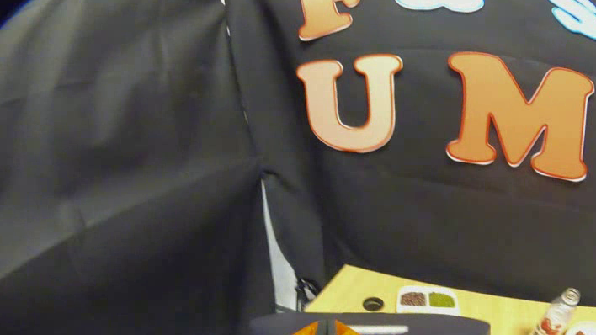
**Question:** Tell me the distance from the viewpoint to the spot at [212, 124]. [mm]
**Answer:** I'd say 854 millimetres.

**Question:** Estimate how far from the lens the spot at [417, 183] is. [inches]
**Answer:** It's about 25.6 inches away.

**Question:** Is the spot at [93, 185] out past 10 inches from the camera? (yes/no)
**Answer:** Yes

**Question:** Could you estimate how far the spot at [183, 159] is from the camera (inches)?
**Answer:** Maybe 29.2 inches.

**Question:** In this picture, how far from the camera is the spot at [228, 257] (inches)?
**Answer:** Maybe 35.4 inches.

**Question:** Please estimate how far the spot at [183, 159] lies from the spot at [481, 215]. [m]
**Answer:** I get 0.824 metres.

